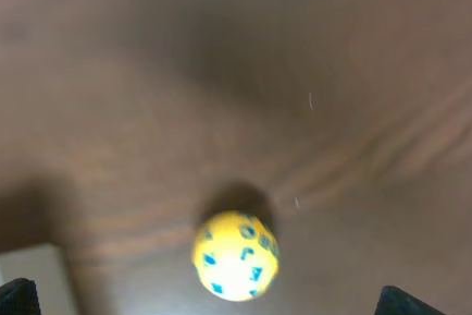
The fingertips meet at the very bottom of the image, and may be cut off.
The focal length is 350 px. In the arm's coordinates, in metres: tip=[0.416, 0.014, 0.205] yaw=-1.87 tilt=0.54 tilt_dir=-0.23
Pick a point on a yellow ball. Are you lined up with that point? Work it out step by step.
Yellow ball: pixel (234, 251)
Spot straight below the gripper: (212, 256)
Gap right in the image ≈ 0.016 m
Gap up in the image ≈ 0.004 m
Image right, in the arm's axes = (cos(yaw), sin(yaw)) = (cos(-1.87), sin(-1.87)) = (-0.295, -0.956)
Image up, in the arm's axes = (-sin(yaw), cos(yaw)) = (0.956, -0.295)
Move = gap right · image right + gap up · image up = 0.016 · (-0.295, -0.956) + 0.004 · (0.956, -0.295) = (-0.001, -0.016) m
Target = tip + move = (0.416, 0.014) + (-0.001, -0.016) = (0.415, -0.002) m
Distance to move = √((-0.001)² + (-0.016)²) = 0.016 m
Lined up (within 0.02 m)? 0.016 < 0.02, so yes
